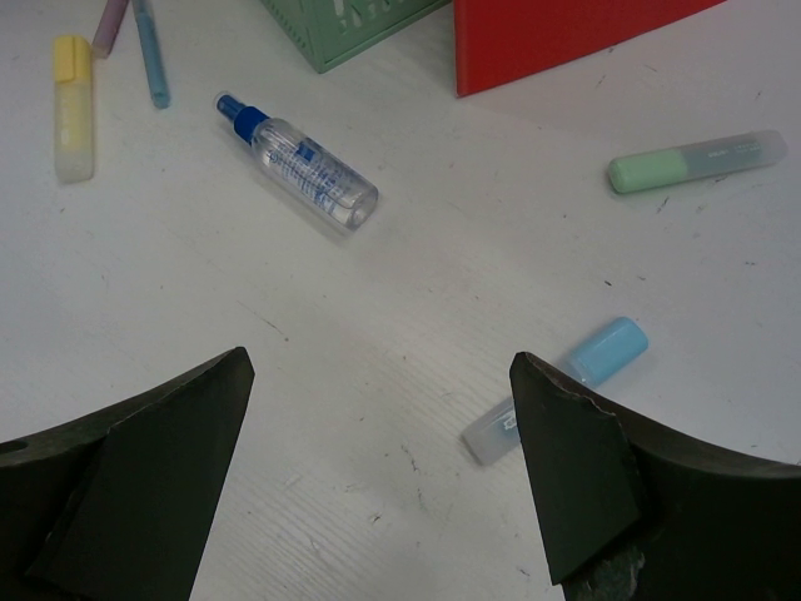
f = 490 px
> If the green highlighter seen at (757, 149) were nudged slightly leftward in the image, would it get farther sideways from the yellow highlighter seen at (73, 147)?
no
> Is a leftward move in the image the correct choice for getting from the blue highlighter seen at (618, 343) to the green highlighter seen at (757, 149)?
no
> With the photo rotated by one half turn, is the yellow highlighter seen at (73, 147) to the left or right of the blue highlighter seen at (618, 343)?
right
